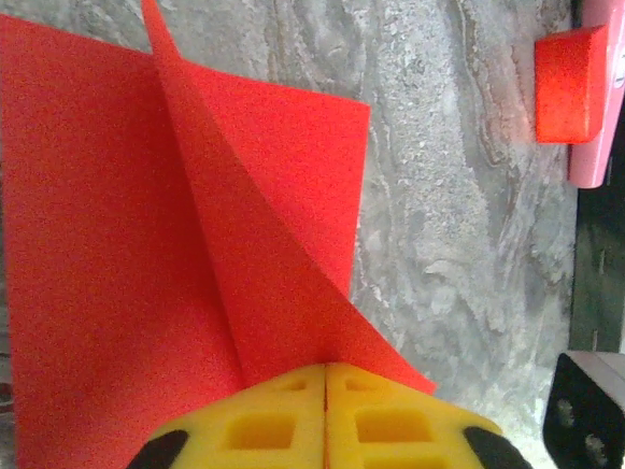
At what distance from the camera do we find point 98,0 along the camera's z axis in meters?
0.083

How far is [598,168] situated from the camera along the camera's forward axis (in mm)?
297

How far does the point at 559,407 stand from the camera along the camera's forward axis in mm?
151

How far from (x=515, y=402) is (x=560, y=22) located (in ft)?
0.871

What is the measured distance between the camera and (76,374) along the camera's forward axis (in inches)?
3.43

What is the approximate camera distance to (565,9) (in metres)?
0.260

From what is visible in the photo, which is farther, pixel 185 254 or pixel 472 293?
pixel 472 293

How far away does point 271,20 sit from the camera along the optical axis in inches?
4.39

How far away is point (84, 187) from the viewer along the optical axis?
3.23 inches

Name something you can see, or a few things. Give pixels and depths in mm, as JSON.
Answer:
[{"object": "paper", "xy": [97, 249], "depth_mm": 85}, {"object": "small red block", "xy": [568, 85], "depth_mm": 233}]

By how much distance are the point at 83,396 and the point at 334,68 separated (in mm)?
110

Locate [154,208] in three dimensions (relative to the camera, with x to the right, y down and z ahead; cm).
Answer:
(-3.4, -0.6, 9.1)

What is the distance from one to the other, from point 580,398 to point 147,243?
14.6 centimetres

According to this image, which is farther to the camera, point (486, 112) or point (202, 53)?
point (486, 112)

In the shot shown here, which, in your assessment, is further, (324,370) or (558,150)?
(558,150)

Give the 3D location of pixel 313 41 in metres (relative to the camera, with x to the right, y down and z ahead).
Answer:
(0.000, -0.057, 0.123)

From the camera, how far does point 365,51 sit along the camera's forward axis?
13.9 centimetres

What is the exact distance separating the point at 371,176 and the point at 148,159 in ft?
0.277
